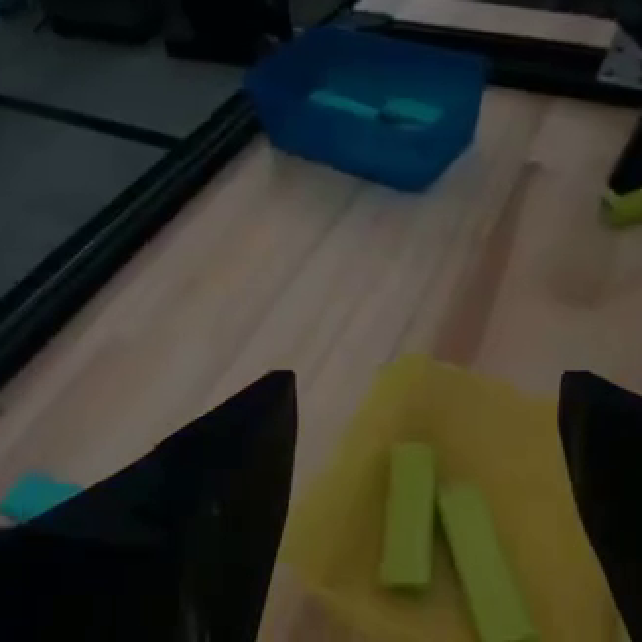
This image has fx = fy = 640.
Query: in the photo, which way should the gripper shift sideways to get in line with the yellow bin at (436, 404)?
Result: Right.
Query: Which side should the gripper move toward to increase its distance from the yellow-green block at (493, 595)?
Result: Left.
Query: Which vertical direction in image space increases the gripper's clearance from the yellow bin at (436, 404)?
Result: Up.
